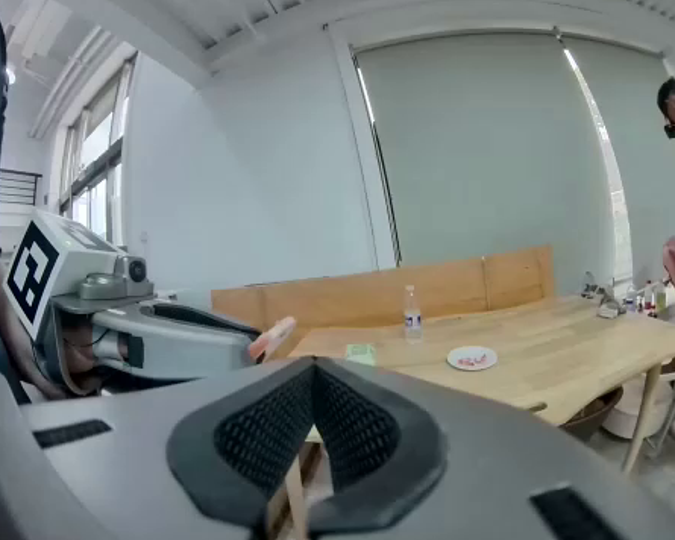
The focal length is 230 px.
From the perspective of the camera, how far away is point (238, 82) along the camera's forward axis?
1304 millimetres

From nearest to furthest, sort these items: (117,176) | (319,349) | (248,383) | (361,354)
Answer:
(248,383), (361,354), (319,349), (117,176)

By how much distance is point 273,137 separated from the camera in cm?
129.8

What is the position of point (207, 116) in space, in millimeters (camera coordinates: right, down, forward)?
(-1007, -1184, 1383)

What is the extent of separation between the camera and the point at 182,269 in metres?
1.536

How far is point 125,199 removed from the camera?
5.395 feet

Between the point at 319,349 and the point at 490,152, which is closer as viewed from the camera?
the point at 319,349

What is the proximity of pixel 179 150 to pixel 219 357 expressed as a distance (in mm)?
2064

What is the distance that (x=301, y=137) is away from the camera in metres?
1.263

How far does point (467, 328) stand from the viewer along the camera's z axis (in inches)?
35.50

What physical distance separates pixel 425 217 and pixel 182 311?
1353 millimetres

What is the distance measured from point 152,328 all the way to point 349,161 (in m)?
1.305

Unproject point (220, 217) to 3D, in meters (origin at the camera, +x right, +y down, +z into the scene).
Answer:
(-0.800, -0.351, 1.425)

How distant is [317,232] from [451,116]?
1.141 meters

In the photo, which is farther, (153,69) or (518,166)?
(153,69)

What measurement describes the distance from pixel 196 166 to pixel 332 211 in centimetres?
114.2

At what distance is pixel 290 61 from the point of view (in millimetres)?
1216

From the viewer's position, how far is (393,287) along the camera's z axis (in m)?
1.160

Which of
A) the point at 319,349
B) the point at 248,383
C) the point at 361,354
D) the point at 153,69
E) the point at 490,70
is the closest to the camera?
the point at 248,383

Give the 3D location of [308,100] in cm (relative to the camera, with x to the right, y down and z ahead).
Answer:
(-17.4, -107.8, 123.0)

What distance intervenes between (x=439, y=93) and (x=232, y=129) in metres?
1.444

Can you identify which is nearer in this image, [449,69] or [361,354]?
[361,354]

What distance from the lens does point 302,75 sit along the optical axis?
3.986ft
